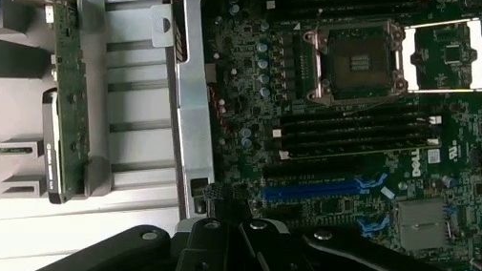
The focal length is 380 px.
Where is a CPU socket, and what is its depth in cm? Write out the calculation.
Pixel: (354, 58)
Endpoints: (310, 67), (400, 60)
Size in pixels = √((400 − 310)² + (67 − 60)²) = 90 px
True size ≈ 8.5 cm
Depth = focal length × true size / size in pixels = 380 × 8.5 / 90 = 35.9 cm
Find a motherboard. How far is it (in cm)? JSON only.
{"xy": [356, 79], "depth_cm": 35.3}
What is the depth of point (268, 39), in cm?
35.2
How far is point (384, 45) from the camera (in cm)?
35.2
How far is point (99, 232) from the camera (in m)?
0.372
